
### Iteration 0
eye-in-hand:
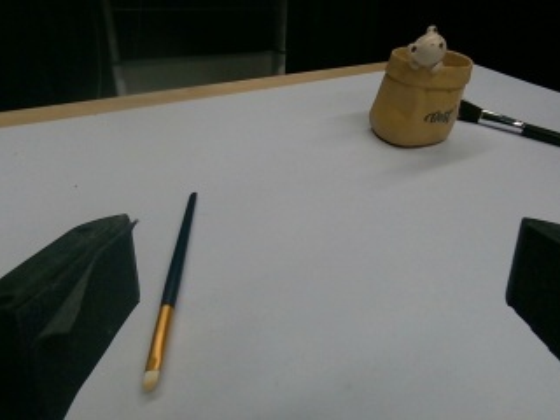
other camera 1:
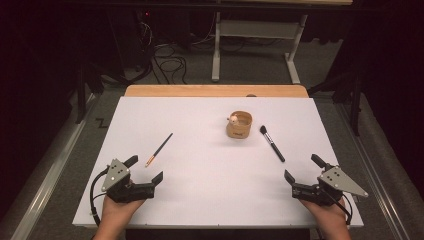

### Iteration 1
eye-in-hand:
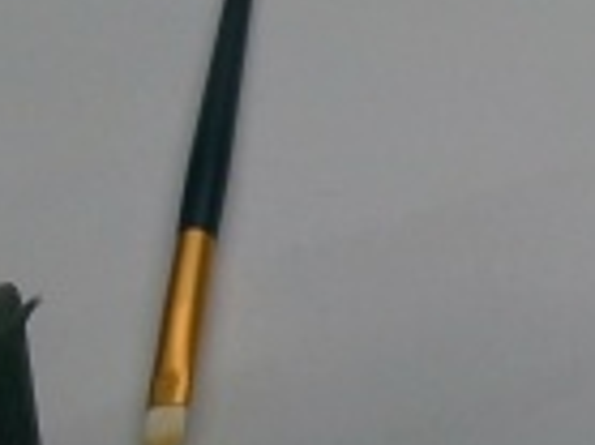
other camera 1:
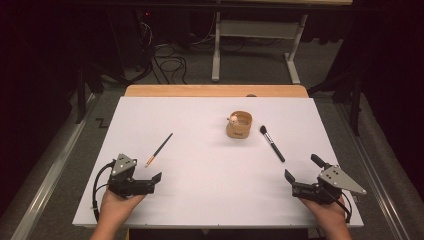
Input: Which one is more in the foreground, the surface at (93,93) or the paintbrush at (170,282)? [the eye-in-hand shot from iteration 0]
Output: paintbrush at (170,282)
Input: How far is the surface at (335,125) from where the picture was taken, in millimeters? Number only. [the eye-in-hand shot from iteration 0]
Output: 407
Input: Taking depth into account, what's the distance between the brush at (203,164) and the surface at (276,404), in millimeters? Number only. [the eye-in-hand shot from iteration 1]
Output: 53
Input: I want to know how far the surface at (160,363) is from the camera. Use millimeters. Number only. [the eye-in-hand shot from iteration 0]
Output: 172
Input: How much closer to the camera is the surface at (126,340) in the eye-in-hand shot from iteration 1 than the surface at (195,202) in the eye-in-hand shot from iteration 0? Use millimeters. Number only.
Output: 112
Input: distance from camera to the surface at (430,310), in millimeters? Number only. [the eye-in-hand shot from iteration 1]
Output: 167
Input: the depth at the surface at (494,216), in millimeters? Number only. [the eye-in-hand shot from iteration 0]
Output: 285
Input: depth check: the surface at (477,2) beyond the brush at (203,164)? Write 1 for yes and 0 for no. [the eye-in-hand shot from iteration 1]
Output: 1
